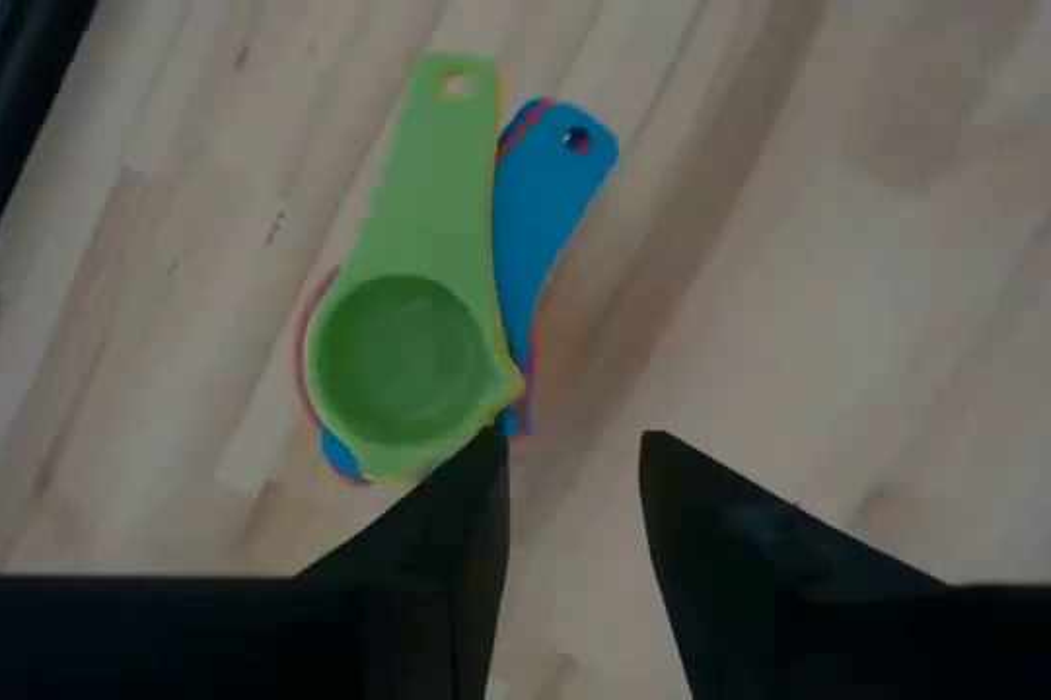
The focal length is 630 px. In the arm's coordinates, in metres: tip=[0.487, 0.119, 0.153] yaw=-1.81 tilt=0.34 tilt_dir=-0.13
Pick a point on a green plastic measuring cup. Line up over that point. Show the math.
Green plastic measuring cup: pixel (415, 378)
Going straight down, the gripper lands at: (571, 399)
Offset right in the picture: about -0.052 m
Offset up in the picture: about 0.012 m
Picture right, in the arm's axes = (cos(yaw), sin(yaw)) = (cos(-1.81), sin(-1.81)) = (-0.237, -0.972)
Picture up, in the arm's axes = (-sin(yaw), cos(yaw)) = (0.972, -0.237)
Move = offset right * picture right + offset up * picture up = -0.052 * (-0.237, -0.972) + 0.012 * (0.972, -0.237) = (0.024, 0.048) m
Target = tip + move = (0.487, 0.119) + (0.024, 0.048) = (0.511, 0.167) m
Distance to move = sqrt(0.024^2 + 0.048^2) = 0.054 m
Lined up before the move (within 0.02 m)? 0.054 >= 0.02, so no
